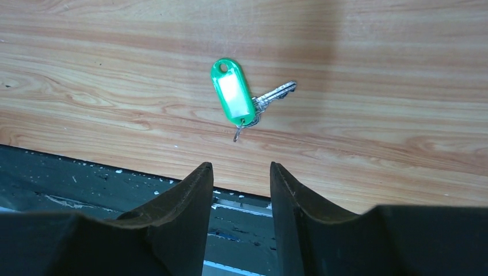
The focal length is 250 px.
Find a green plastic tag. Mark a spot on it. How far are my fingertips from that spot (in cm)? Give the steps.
Where the fingertips would meet: at (231, 166), depth ≈ 14.9 cm
Green plastic tag: at (226, 73), depth ≈ 16.3 cm
Forward = object depth - fingertip depth = 16.3 - 14.9 = 1.4 cm
Right of the fingertips ≈ -0.4 cm
Down from the fingertips ≈ -6.0 cm
Total distance = sqrt(forward^2 + right^2 + down^2) = sqrt(1.4^2 + (-0.4)^2 + (-6.0)^2) = 6.2 cm
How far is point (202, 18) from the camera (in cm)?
15.1
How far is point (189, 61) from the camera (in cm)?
16.9
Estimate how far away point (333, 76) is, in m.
0.150
